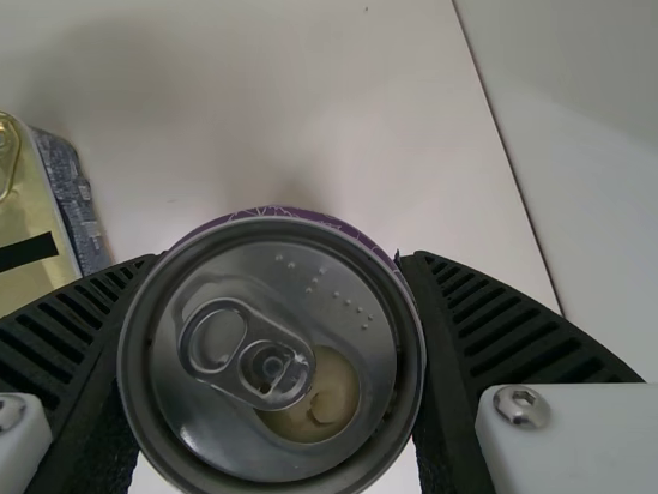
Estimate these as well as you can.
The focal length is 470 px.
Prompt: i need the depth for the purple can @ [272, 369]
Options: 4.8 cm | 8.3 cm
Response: 8.3 cm

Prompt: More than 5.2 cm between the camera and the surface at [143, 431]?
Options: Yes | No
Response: Yes

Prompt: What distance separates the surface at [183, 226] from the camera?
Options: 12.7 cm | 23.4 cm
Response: 23.4 cm

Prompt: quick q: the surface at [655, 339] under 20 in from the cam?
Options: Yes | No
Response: Yes

